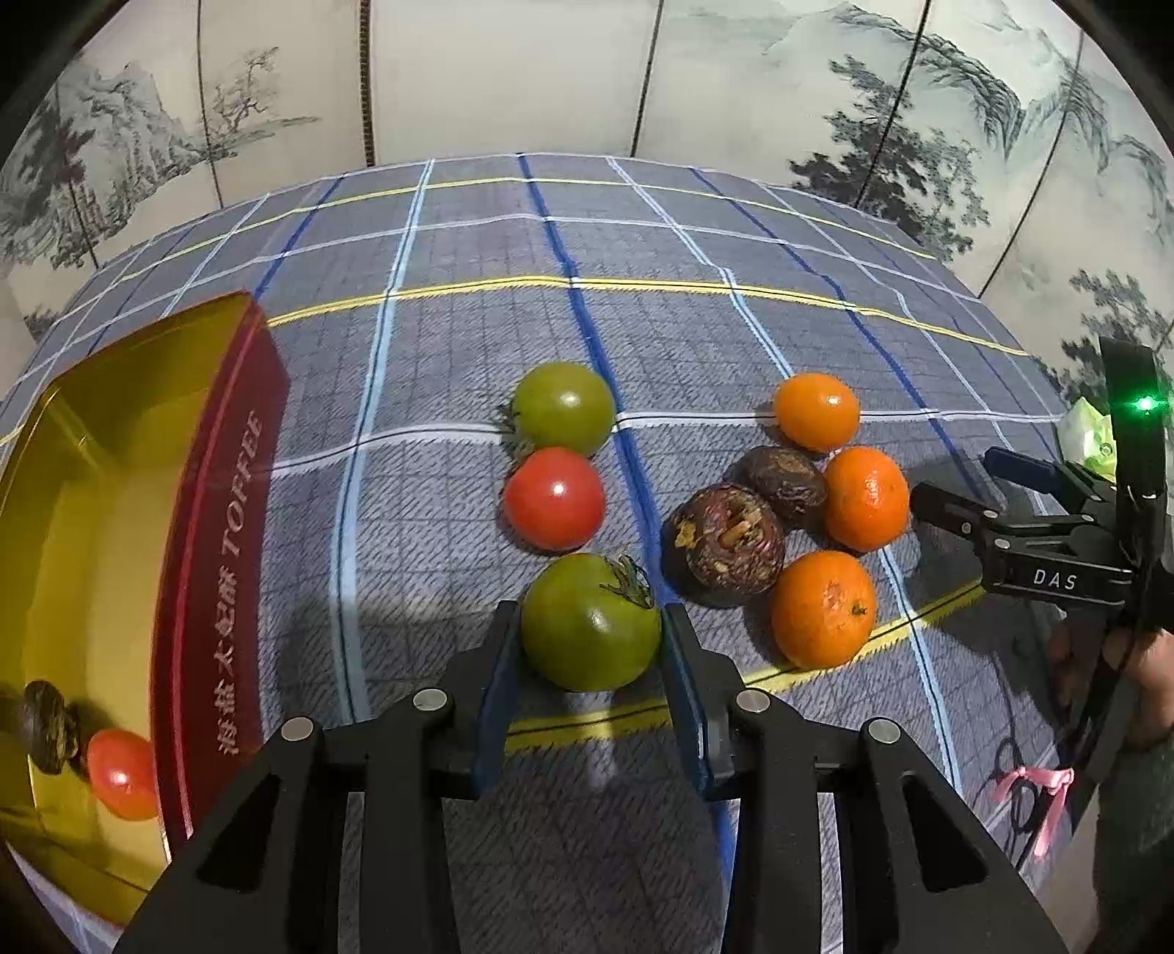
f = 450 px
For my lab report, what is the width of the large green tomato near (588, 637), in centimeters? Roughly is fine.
3 cm
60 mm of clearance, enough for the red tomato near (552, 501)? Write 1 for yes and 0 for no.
1
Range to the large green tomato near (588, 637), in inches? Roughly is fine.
4 in
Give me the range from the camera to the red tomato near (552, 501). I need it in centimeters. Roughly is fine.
13 cm
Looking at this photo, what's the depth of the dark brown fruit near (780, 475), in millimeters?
148 mm
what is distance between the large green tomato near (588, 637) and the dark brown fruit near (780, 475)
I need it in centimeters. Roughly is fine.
9 cm
